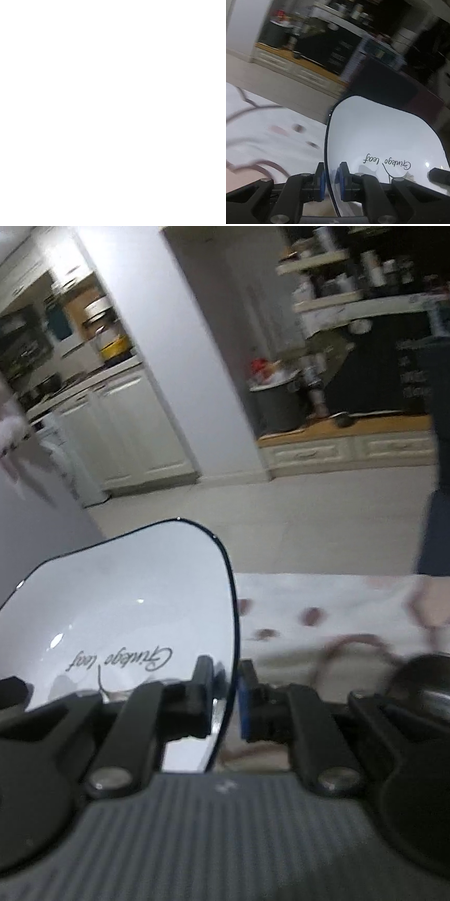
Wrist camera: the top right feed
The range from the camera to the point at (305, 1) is 6 feet.
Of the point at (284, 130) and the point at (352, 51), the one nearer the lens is the point at (284, 130).
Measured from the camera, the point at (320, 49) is 6 feet away.
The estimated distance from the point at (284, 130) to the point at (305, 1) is 7 feet.
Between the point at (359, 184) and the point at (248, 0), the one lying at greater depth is the point at (248, 0).
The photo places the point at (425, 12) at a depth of 5 feet.
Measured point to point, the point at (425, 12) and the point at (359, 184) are 7 feet apart.
